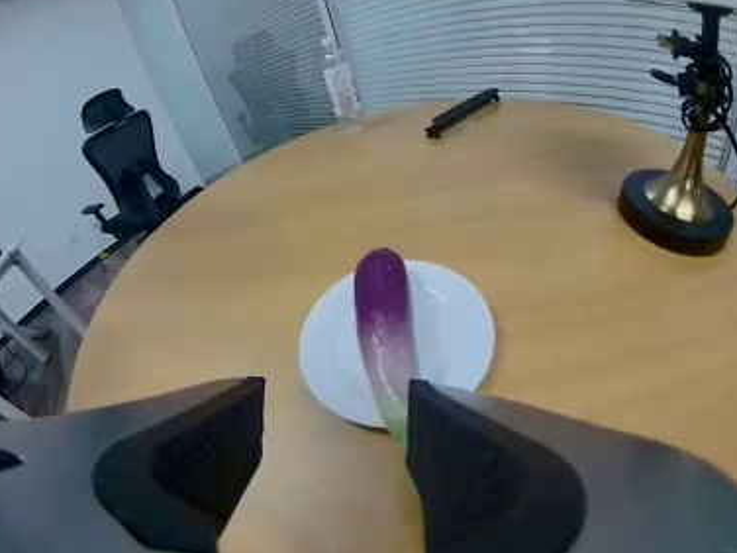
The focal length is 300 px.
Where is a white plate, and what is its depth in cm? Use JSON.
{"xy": [451, 318], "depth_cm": 22.4}
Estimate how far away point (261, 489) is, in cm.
16.4
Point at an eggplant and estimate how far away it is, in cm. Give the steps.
Position in the image: (383, 287)
Endpoints: (361, 353), (414, 348)
Size in the image = √((414 - 361)² + (353 - 348)²) = 53 px
Physical size ≈ 3.6 cm
Distance = focal length × physical size / size in the image = 300 × 3.6 / 53 = 20.4 cm
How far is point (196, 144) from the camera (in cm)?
234.5
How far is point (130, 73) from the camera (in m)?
2.130
